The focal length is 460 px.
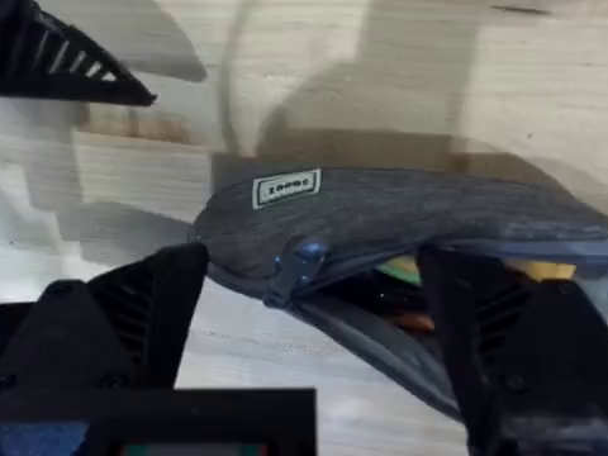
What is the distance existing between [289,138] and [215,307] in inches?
5.24

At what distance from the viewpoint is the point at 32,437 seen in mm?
103

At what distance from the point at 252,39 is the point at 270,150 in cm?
6.2

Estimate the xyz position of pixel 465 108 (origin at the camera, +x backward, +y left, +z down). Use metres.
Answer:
(-0.253, -0.089, -0.066)

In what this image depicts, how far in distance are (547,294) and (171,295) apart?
0.121 meters

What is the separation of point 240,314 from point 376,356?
135mm

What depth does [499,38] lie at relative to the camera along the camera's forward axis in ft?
0.778

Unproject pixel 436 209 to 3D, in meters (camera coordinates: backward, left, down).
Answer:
(-0.214, -0.061, -0.009)

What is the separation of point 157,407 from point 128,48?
228 millimetres

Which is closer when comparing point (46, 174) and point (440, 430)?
point (46, 174)

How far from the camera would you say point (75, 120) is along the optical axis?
0.941 feet

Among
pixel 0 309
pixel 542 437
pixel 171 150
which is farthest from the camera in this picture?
pixel 171 150

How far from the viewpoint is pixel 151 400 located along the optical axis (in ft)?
0.336

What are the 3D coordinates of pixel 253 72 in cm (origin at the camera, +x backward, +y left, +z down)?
(-26.1, 2.8, -8.8)

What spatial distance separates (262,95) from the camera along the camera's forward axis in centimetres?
26.5

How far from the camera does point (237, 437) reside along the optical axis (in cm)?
9.6

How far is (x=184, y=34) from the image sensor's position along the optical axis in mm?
258

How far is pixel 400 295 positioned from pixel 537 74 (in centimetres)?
14.0

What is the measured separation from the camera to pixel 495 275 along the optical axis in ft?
0.506

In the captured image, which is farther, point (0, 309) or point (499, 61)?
point (499, 61)

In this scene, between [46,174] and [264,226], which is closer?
[264,226]

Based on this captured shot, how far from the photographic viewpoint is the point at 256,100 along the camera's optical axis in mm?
267

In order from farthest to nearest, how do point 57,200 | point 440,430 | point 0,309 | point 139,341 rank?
point 440,430 → point 57,200 → point 0,309 → point 139,341
